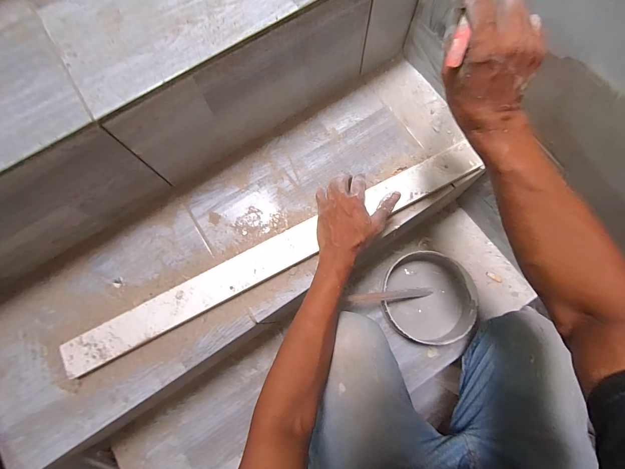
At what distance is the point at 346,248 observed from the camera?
42.9 centimetres

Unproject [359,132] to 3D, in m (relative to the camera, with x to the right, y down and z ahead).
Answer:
(0.086, -0.186, 0.535)

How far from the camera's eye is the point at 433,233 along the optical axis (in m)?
0.675

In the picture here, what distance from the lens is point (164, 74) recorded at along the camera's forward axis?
0.349 meters

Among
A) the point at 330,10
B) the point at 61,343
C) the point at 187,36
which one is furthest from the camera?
the point at 61,343

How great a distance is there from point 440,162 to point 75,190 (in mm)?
556

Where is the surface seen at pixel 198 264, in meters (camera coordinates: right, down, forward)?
(-0.188, 0.050, 0.486)

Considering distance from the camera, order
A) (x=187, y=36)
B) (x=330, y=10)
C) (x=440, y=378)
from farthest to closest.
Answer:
(x=440, y=378) > (x=330, y=10) > (x=187, y=36)

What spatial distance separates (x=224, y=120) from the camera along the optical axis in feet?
1.492

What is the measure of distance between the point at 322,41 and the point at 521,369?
0.590 m

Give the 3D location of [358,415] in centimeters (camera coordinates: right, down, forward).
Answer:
(6.2, 24.3, 39.7)

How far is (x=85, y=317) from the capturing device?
477mm

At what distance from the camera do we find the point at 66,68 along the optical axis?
1.155 ft

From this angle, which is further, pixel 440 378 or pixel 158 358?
pixel 440 378

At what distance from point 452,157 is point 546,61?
167 mm

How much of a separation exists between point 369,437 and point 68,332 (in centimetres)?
48.4

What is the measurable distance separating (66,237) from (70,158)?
0.173 meters

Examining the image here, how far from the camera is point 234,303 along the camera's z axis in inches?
18.46

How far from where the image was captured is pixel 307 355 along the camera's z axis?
0.368 metres

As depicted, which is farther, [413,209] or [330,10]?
[413,209]

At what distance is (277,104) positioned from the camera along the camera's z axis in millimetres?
486

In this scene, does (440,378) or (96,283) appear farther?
(440,378)

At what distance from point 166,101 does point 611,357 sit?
51.7 centimetres
